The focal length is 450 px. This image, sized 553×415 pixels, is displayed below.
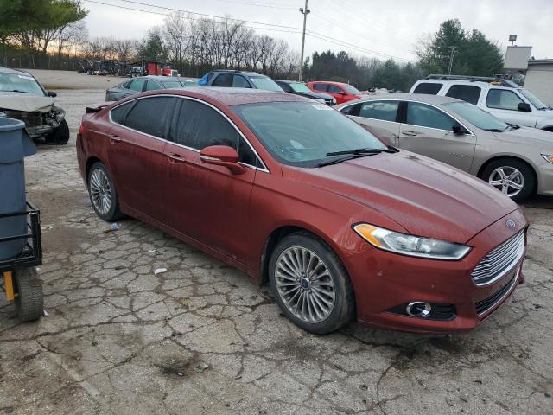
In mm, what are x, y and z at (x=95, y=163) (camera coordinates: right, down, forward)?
(-2144, -517, 5293)

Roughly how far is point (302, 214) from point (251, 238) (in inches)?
22.9

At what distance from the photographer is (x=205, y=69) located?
2621 inches

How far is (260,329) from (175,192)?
153 cm

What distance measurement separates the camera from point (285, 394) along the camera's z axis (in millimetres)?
2611

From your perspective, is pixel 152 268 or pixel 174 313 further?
pixel 152 268

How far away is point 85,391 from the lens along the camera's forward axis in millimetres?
2568

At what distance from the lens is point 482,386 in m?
2.74

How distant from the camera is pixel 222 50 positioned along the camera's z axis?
240 ft

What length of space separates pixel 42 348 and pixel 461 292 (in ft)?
8.86

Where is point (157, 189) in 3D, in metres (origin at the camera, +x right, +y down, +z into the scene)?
(-1.14, -0.17, 4.28)

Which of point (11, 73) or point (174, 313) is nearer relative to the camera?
point (174, 313)

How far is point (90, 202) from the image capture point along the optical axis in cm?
611

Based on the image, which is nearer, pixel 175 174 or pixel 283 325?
pixel 283 325

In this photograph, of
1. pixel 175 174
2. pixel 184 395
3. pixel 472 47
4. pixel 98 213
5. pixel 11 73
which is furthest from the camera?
pixel 472 47

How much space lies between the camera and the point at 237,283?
396 cm

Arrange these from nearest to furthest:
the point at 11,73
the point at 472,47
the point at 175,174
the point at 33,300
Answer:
the point at 33,300 < the point at 175,174 < the point at 11,73 < the point at 472,47

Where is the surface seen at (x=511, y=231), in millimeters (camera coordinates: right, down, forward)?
(1602, 162, 3041)

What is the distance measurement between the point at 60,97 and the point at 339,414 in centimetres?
2487

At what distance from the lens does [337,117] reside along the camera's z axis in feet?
14.3

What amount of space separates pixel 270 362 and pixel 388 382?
2.46 feet

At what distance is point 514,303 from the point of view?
381 centimetres

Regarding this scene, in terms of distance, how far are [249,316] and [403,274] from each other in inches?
51.5
